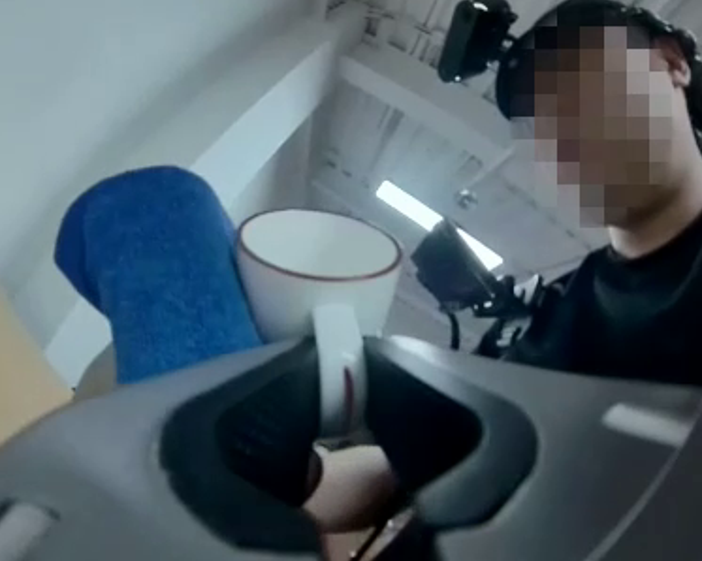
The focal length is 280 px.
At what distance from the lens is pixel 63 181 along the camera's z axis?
636mm

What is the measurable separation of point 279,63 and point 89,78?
2.848ft

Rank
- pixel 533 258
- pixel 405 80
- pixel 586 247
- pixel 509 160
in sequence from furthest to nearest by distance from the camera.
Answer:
pixel 533 258, pixel 586 247, pixel 509 160, pixel 405 80

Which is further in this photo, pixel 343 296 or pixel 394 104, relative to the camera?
pixel 394 104

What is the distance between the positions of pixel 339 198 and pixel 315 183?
0.359 m

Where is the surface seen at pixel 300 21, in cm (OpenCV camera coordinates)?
(-26.2, -140.8, 111.7)

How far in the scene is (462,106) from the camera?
1.508 meters

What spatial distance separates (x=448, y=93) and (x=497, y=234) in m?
1.972

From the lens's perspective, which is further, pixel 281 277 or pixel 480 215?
pixel 480 215

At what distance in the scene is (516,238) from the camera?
115.94 inches

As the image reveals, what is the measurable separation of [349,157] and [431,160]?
985mm

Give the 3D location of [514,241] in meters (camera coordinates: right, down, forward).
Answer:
(1.859, -0.360, 3.018)

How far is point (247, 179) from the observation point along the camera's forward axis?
1.421m

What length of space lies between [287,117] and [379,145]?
54.59 inches

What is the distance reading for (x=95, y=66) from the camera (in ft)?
1.550

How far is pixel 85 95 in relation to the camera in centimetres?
51.1

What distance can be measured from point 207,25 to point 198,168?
22.91 inches

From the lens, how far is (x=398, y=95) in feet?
4.930

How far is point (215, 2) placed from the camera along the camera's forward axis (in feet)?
2.096

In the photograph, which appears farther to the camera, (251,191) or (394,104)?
(251,191)

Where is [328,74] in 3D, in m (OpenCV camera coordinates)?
(-0.121, -1.255, 1.428)

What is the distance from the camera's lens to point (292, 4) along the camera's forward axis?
3.191ft

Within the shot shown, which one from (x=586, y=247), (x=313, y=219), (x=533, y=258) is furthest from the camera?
(x=533, y=258)
